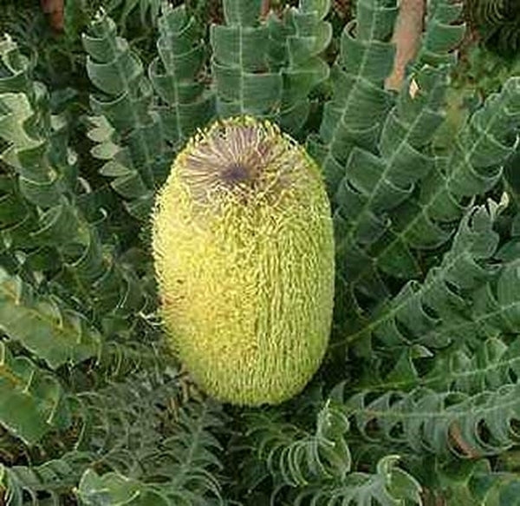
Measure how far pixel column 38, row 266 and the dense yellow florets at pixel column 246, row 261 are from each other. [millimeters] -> 146 mm.
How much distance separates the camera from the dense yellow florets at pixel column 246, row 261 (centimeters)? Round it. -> 90 cm.
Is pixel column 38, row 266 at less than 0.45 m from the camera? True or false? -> False.
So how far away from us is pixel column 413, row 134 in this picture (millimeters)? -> 1013 mm.
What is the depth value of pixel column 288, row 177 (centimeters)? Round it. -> 90 cm.
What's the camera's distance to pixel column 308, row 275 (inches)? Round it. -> 36 in.
